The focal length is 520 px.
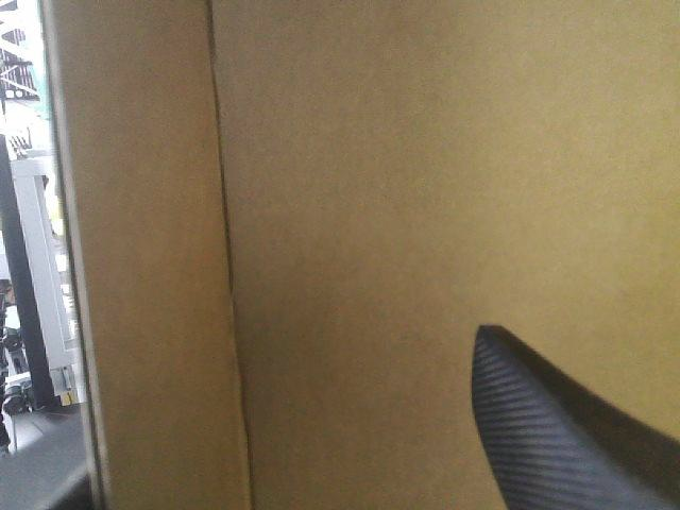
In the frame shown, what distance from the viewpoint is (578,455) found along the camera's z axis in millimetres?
73

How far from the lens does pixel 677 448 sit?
0.071 metres

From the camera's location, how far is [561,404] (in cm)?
8.4

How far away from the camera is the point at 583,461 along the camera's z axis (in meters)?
0.072

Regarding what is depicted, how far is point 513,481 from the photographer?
0.098m

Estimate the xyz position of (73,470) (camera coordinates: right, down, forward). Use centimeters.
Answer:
(-3.3, 3.1, 6.7)

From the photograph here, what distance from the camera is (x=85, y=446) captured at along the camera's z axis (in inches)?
2.80

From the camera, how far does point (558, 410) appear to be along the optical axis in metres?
0.082

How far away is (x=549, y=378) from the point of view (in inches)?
3.61

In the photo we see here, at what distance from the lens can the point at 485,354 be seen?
109 mm
